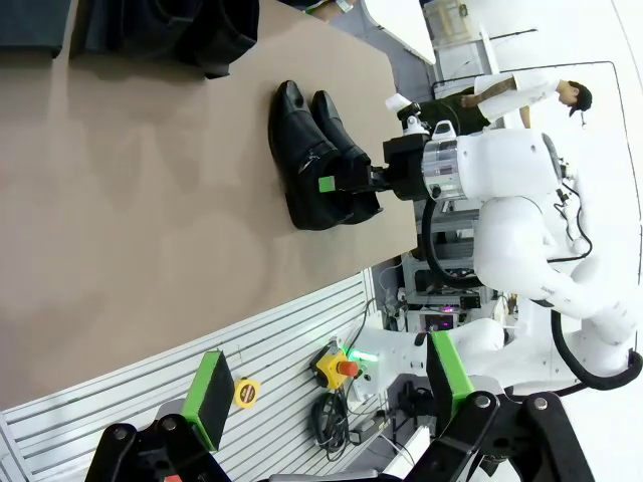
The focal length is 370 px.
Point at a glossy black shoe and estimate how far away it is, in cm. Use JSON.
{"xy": [304, 156], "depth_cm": 58.2}
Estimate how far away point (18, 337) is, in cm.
28.4
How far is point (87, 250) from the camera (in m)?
0.362
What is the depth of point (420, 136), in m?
0.488
